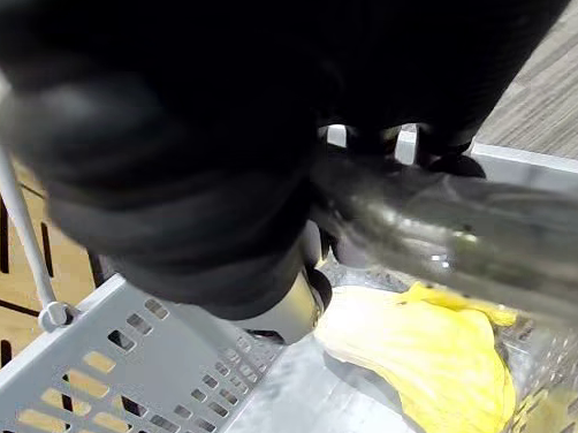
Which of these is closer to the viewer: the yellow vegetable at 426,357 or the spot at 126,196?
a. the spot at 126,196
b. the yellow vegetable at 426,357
a. the spot at 126,196
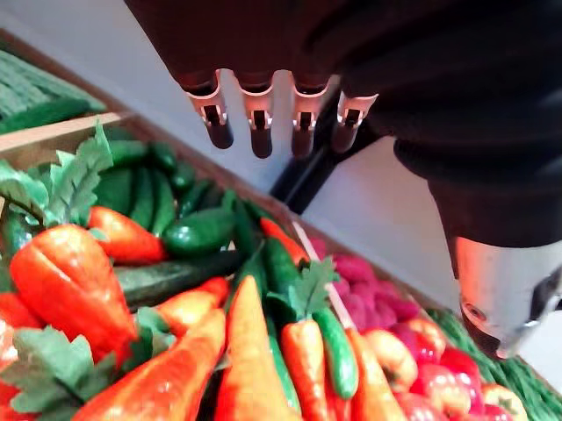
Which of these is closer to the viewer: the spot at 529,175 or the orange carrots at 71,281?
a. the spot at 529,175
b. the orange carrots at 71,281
a. the spot at 529,175
